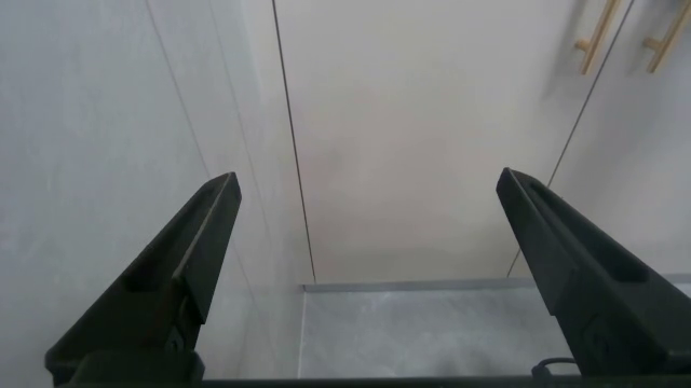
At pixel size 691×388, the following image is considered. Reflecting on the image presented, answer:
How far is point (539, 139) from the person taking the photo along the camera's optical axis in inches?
19.89

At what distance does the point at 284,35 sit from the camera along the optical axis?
401 mm

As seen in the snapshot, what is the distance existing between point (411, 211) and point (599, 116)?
11.79 inches

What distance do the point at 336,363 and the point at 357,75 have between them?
2.090 ft

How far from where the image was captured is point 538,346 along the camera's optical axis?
815mm

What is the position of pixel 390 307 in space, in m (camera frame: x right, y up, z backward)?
(0.113, -0.272, -0.875)

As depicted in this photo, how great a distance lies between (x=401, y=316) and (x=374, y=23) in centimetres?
68.5

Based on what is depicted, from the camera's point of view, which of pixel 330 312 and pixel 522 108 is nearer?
pixel 522 108

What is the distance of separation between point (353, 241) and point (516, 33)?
15.74 inches

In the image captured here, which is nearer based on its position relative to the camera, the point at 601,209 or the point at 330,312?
the point at 601,209

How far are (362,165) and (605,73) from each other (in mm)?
336

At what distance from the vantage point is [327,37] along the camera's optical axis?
0.40m

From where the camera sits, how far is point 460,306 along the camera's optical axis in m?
0.88

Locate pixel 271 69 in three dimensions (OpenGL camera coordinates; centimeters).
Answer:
(-8.9, 15.7, -42.8)

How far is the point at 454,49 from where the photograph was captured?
0.42 m

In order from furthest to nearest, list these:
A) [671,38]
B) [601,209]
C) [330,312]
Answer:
[330,312] > [601,209] > [671,38]

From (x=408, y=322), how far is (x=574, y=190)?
47.9cm

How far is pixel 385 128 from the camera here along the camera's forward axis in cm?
48.9

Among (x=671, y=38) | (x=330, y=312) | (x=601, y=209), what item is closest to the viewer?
(x=671, y=38)

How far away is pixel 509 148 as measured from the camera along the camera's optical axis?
1.685 ft

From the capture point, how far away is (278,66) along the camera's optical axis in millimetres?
426

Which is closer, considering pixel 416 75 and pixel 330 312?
pixel 416 75

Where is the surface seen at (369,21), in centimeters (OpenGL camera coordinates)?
(2.8, 20.0, -39.4)
